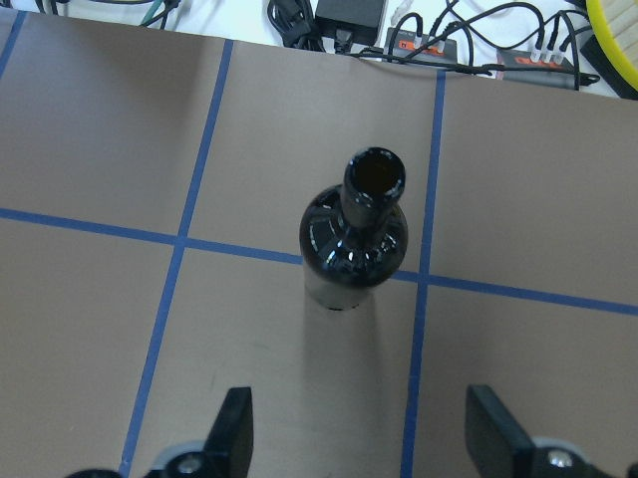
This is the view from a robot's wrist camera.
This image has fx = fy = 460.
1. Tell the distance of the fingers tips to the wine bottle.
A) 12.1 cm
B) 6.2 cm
A
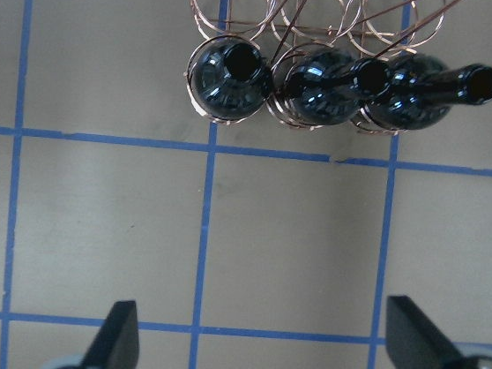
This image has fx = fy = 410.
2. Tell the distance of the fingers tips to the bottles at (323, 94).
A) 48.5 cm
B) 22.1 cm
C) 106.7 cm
B
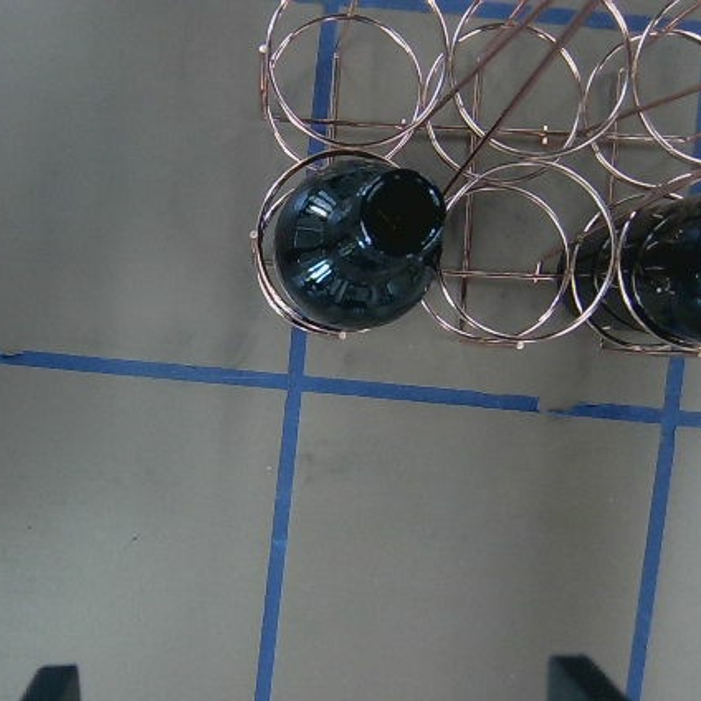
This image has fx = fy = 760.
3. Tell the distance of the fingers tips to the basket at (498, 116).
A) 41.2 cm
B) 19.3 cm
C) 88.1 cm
A
